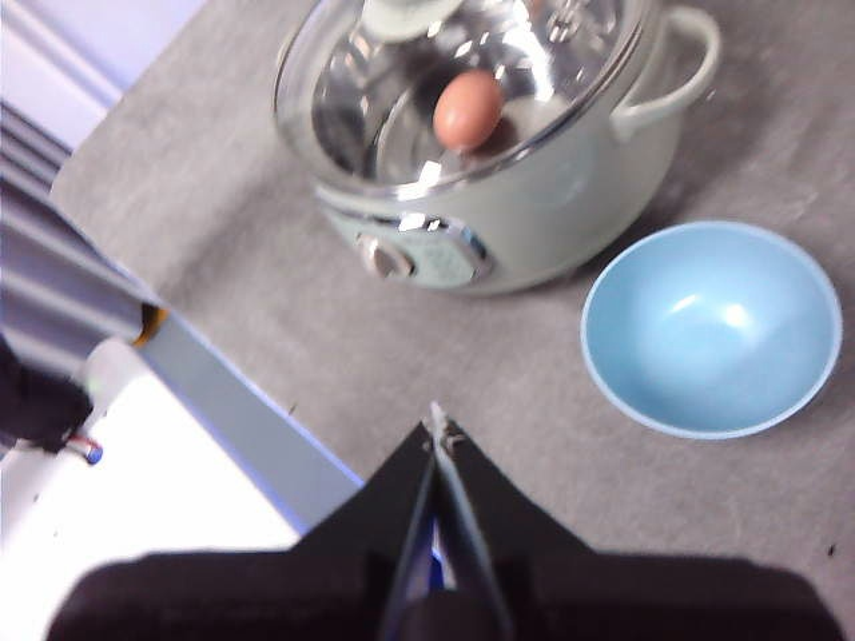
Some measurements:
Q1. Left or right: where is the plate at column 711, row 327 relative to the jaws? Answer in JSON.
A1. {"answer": "right"}

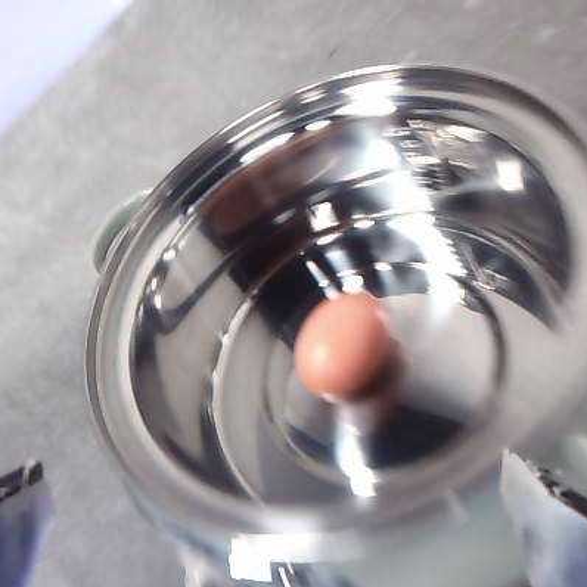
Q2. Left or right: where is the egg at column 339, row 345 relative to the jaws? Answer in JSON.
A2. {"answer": "right"}

